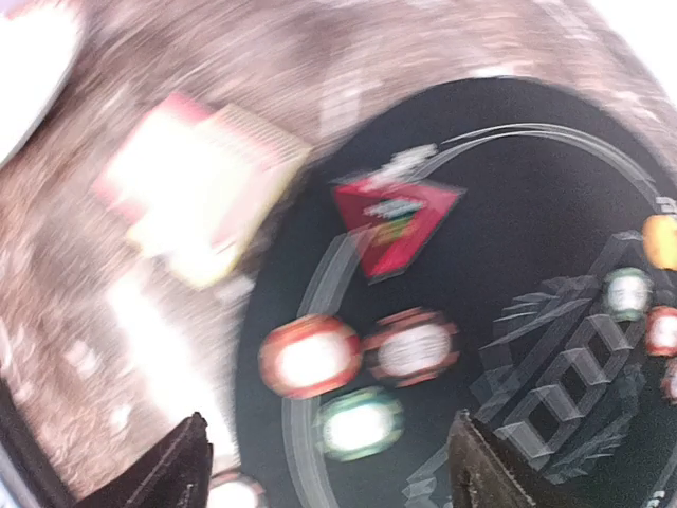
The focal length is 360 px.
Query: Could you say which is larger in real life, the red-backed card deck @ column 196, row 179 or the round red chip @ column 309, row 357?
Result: red-backed card deck
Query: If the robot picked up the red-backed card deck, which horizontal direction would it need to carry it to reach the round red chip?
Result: right
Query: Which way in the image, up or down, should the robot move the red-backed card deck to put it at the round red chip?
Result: down
